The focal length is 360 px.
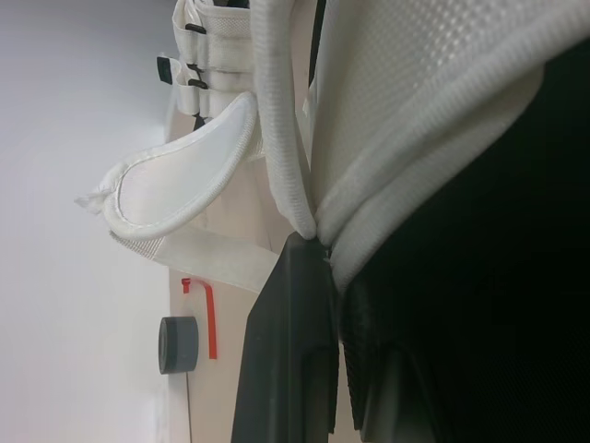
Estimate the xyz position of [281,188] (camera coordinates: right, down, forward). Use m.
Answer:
(-0.003, -0.006, 0.071)

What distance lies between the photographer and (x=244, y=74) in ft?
0.917

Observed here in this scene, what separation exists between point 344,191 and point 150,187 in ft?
0.349

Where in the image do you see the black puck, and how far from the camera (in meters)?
[178, 343], 0.413 meters

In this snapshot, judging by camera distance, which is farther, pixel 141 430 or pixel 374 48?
pixel 141 430

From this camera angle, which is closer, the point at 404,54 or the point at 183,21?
the point at 404,54

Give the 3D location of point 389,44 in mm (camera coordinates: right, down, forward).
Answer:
(16, -29, 62)

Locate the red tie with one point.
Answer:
(210, 319)

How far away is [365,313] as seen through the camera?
6.1 centimetres

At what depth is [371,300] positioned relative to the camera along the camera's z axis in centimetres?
6.1

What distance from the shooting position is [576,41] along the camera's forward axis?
0.055 m

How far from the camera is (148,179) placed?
0.152 m

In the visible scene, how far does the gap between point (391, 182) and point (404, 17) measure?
0.089 feet

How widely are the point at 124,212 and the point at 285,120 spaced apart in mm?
99

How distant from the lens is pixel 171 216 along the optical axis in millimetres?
136

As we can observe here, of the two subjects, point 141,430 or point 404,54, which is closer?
point 404,54

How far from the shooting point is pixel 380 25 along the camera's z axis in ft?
0.209

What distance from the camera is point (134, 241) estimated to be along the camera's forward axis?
0.445ft
